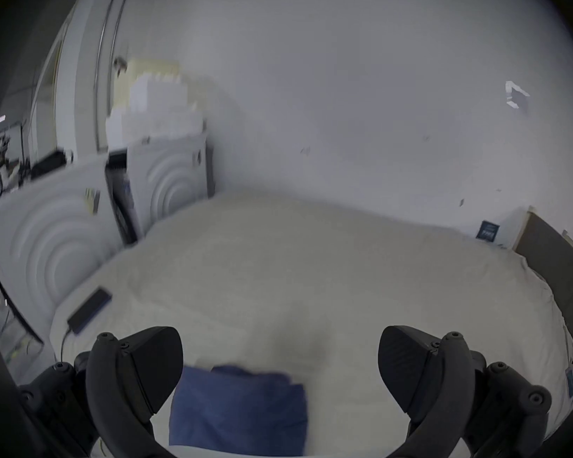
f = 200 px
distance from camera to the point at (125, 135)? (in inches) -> The camera is 23.2 in from the point at (125, 135).
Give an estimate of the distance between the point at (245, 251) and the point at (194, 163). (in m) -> The distance is about 0.729 m.
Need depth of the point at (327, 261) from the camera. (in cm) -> Its depth is about 61.3 cm.
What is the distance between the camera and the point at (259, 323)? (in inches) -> About 16.2 in.
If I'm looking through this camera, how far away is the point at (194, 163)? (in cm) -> That's 103.9 cm.
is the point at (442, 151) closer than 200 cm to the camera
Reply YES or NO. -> YES
